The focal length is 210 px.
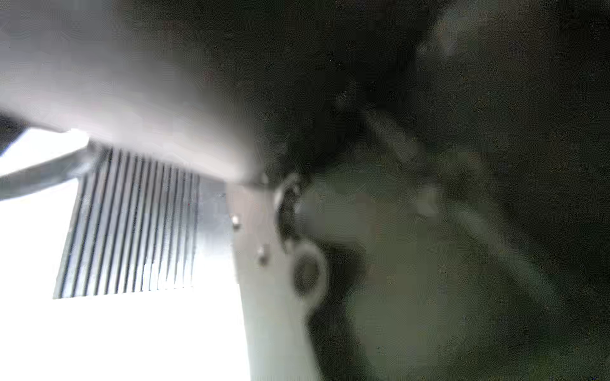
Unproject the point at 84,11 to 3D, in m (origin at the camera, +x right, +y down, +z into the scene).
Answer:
(-0.030, -0.022, 0.029)

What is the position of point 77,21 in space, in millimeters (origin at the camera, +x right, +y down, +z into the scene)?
(-31, -21, 29)

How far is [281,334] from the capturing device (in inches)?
1.63

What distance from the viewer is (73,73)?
30mm

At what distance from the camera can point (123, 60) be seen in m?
0.03

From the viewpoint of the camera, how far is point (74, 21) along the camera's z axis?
0.03m

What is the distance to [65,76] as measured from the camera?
30 millimetres

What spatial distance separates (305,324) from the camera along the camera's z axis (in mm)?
40

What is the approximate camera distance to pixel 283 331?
0.04m

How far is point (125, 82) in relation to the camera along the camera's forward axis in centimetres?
3.4

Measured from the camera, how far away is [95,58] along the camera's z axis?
0.03 meters

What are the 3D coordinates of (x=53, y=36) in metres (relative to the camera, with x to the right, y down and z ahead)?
(-0.034, -0.019, 0.029)
